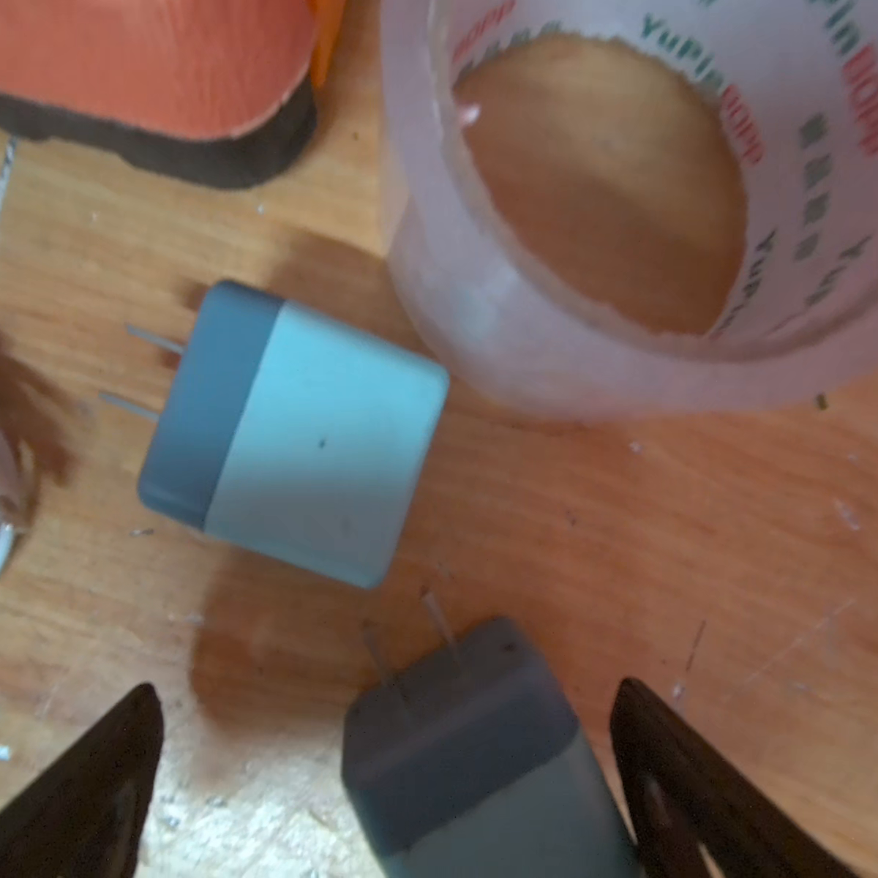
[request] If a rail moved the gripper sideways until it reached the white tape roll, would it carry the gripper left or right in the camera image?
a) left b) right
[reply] b
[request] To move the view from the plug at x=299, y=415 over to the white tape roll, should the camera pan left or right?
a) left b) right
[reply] b
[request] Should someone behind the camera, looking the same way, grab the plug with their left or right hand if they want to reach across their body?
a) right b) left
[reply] a
